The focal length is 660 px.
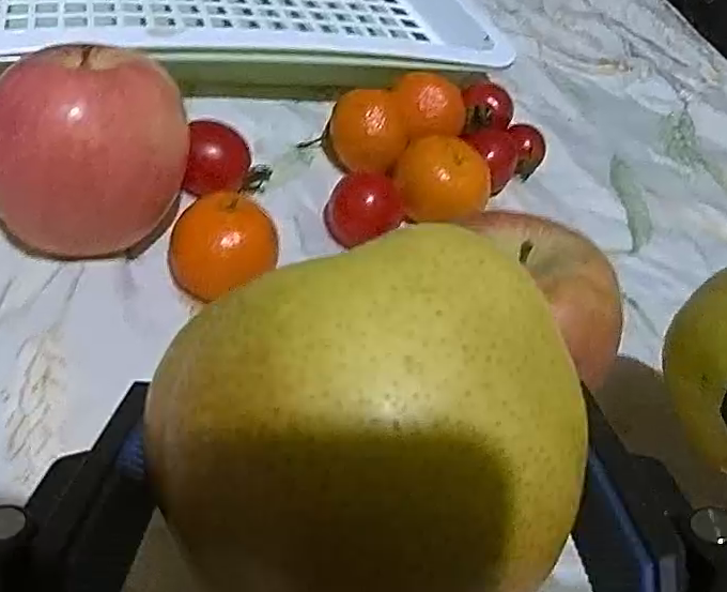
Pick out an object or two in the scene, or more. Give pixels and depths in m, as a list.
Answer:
- pink apple (81,150): 0.180 m
- yellow-green pear (366,445): 0.074 m
- white slotted tray (195,45): 0.259 m

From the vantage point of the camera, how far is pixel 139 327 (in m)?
0.201

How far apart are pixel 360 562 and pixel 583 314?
0.124 meters

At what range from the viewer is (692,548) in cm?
7.3

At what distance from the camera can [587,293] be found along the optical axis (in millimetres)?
182

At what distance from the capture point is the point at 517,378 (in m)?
0.084

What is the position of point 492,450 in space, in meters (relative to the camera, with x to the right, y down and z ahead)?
(0.016, 0.019, 0.079)

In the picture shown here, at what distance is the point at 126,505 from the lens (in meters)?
0.087

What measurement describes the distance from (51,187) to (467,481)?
0.522 ft

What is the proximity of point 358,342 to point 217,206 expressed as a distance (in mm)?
147

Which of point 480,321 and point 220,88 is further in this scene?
point 220,88

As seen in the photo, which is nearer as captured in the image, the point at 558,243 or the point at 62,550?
the point at 62,550

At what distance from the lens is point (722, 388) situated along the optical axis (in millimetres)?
152

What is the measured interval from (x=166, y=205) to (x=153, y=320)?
0.039m

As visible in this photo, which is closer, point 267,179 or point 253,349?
point 253,349

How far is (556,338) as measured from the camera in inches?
3.72

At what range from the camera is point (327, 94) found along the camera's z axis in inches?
12.78

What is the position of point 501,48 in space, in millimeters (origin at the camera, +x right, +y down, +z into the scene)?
(80, -140, 351)
